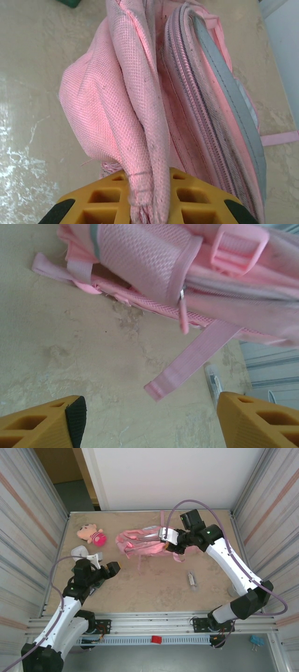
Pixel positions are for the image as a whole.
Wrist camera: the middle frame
From the wrist cam's viewpoint, getting the tool on the pink plastic buckle seen at (238, 247) means going up.
To line up with the pink plastic buckle seen at (238, 247), the gripper must shift right.
The remaining forward travel before the fingers are even with the pink plastic buckle seen at (238, 247) is 0.078 m.
Centering the tool tip on the flat webbing strap seen at (187, 359) calls for a sideways translation of 0.038 m right.
